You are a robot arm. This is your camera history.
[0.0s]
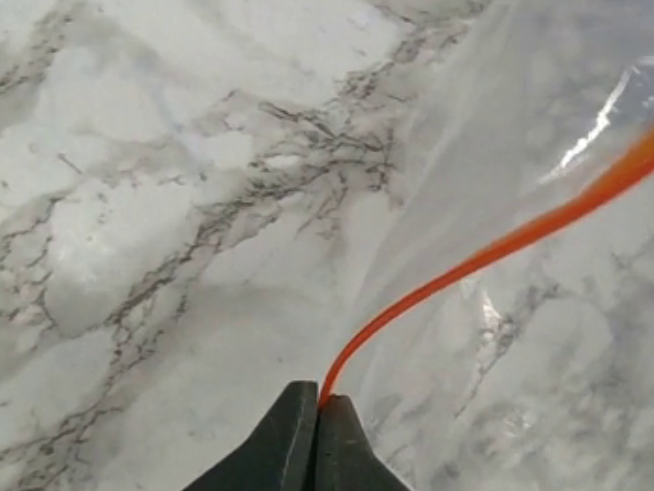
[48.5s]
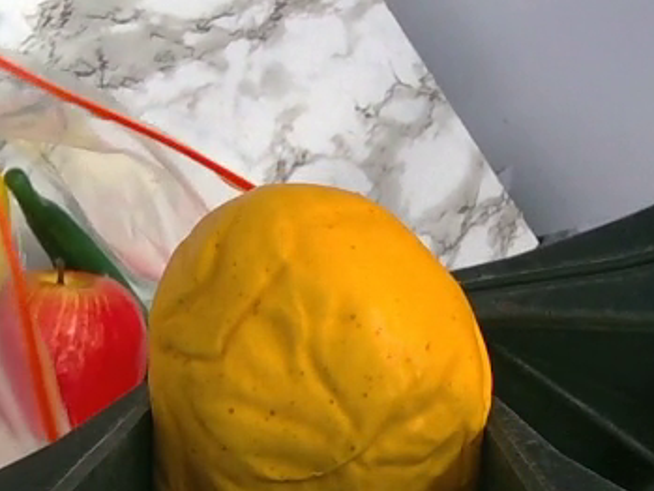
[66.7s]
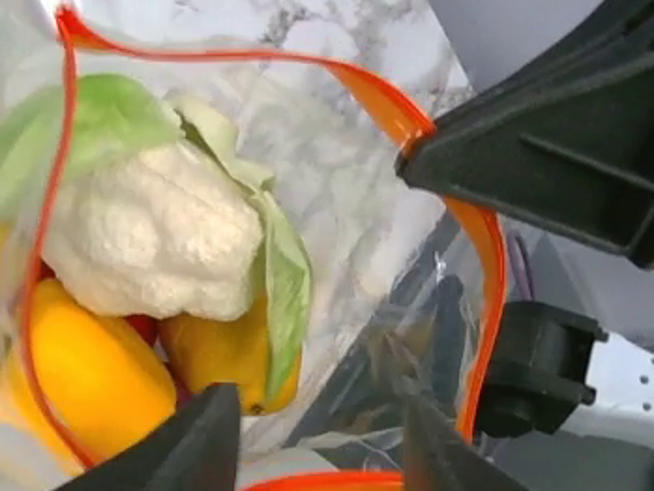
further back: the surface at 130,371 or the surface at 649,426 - The surface at 649,426.
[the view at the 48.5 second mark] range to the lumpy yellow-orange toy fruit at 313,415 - 10.9 cm.
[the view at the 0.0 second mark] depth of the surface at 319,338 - 34.0 cm.
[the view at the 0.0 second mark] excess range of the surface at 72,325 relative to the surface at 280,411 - 15.5 cm.
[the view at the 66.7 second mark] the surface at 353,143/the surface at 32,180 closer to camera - The surface at 32,180.
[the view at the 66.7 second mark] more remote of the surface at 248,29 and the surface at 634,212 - The surface at 248,29.
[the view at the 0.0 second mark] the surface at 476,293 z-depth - 40.3 cm.
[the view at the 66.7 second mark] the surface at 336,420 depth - 52.4 cm.
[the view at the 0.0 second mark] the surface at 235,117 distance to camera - 34.2 cm.
